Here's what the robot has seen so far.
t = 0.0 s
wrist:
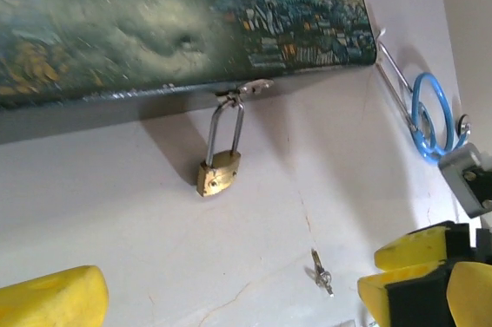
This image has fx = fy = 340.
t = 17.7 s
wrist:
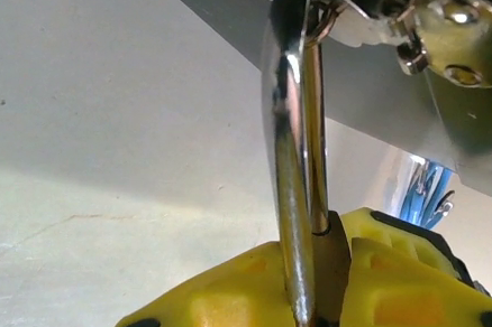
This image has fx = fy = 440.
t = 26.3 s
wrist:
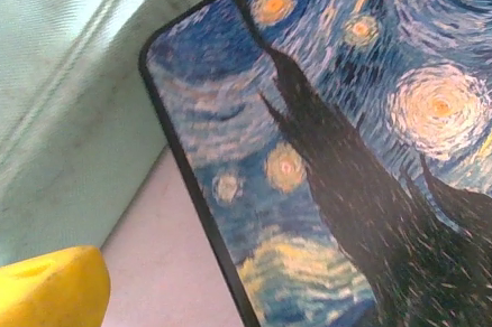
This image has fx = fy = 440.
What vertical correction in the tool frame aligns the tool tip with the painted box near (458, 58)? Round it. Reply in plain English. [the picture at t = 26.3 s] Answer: Aligning the fingers with the painted box near (458, 58), as seen in the wrist camera, takes a vertical move of 2 cm up.
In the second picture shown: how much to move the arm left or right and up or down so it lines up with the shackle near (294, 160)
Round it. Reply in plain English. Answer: The gripper is lined up with the shackle near (294, 160) once it moves 0 cm left and 4 cm up.
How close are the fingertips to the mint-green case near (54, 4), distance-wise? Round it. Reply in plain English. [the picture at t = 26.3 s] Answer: The Euclidean distance from the gripper fingertips to the mint-green case near (54, 4) is 17 cm.
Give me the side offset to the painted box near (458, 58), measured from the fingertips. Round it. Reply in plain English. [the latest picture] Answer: Centering the tool tip on the painted box near (458, 58) calls for a sideways translation of 5 cm right.
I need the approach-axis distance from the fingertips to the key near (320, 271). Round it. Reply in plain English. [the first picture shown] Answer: The key near (320, 271) lies ahead of the gripper tips, along the gripper axis, by 16 cm.
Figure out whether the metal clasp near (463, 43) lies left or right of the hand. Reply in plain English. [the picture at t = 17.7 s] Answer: To center on the metal clasp near (463, 43), the arm must translate right.
